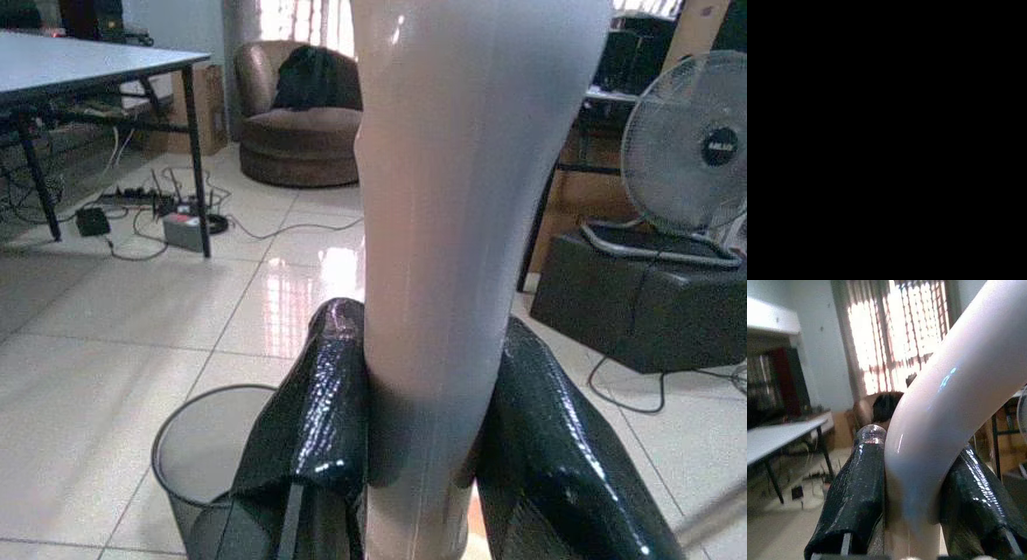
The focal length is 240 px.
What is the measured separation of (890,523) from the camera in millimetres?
75

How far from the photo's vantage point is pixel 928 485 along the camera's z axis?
2.67 inches

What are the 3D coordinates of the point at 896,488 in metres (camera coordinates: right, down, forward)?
(0.003, 0.020, 0.071)

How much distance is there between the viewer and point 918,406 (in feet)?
0.212

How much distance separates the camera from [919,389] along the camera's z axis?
6.6cm

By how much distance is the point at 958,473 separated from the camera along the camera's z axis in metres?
0.064

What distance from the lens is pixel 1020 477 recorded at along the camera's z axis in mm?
1079

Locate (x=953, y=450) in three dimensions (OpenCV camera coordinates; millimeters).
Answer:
(18, 8, 65)

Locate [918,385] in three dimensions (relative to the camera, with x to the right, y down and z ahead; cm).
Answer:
(0.9, -1.0, 6.7)

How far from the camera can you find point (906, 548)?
2.99 inches

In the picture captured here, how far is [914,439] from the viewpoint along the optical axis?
65mm

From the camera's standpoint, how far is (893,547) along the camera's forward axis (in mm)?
76
